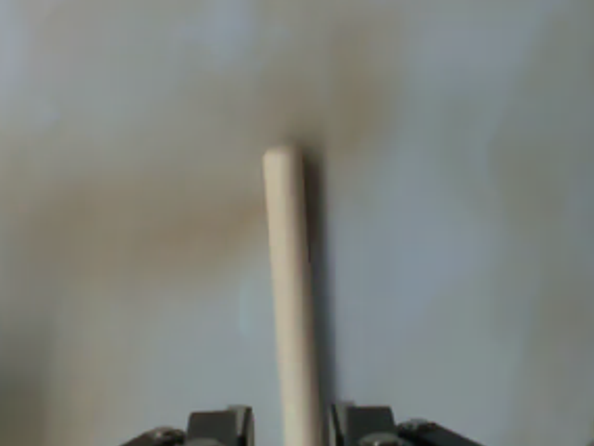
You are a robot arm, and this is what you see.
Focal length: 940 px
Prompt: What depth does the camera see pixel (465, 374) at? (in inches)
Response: Roughly 15 in from the viewpoint.

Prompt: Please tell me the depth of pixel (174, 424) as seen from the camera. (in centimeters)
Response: Roughly 39 cm from the viewpoint.

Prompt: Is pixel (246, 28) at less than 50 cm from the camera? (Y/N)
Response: Y

